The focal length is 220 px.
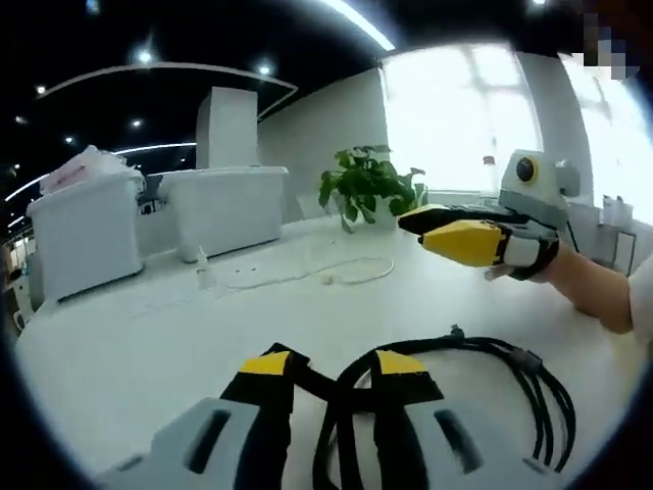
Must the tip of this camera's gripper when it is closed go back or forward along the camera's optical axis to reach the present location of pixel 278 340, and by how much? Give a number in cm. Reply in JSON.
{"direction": "forward", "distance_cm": 7.6}

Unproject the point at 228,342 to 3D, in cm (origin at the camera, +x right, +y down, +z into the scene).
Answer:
(-11.1, 9.8, 19.2)

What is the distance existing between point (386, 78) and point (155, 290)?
10.063 feet

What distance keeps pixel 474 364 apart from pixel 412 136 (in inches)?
101.14

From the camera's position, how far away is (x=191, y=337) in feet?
0.635

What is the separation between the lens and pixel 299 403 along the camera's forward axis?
12.3cm

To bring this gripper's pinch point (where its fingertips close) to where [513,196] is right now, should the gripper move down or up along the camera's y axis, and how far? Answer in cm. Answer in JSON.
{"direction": "up", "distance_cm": 10.2}

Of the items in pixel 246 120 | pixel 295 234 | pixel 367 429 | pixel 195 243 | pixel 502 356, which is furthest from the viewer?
pixel 246 120

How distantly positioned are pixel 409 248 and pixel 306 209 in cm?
96.1

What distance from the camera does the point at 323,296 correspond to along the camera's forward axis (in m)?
0.296

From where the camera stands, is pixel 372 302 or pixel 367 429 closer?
pixel 367 429

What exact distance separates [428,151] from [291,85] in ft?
7.636

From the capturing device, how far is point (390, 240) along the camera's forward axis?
2.021ft

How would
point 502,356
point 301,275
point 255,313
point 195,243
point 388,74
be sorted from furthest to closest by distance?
1. point 388,74
2. point 195,243
3. point 301,275
4. point 255,313
5. point 502,356

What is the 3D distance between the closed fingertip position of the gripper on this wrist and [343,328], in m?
0.100

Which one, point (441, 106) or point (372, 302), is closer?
point (372, 302)

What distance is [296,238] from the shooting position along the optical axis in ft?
2.403

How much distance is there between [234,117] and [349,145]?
1.709 meters

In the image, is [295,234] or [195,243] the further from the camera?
[295,234]

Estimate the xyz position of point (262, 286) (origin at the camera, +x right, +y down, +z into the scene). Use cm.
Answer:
(-11.8, 6.2, 34.2)

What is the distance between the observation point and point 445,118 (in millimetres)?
1811

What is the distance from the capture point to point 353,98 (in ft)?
8.003

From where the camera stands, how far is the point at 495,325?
17.6cm

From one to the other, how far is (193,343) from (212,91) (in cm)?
331.8

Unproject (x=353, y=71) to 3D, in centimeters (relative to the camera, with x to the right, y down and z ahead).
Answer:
(28.8, -255.7, 232.7)

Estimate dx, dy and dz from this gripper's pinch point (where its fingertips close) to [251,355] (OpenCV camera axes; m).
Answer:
(-0.075, 0.050, 0.050)

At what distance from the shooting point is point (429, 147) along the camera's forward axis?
204.7 centimetres
